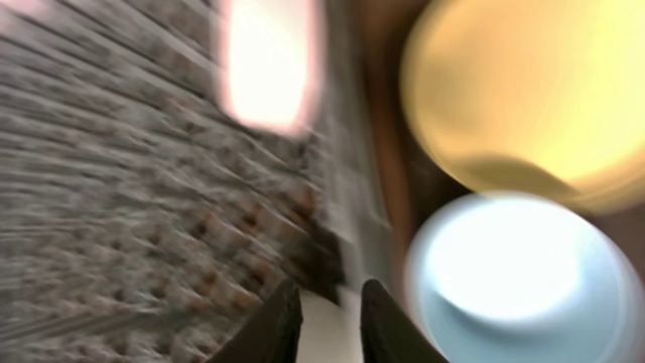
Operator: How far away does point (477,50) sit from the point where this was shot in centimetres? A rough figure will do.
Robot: Depth: 26 centimeters.
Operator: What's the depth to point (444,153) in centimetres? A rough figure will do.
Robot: Maybe 26 centimeters.
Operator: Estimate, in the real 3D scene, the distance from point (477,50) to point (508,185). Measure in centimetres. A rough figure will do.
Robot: Estimated: 11 centimeters.
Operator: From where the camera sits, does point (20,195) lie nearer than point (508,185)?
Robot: nope
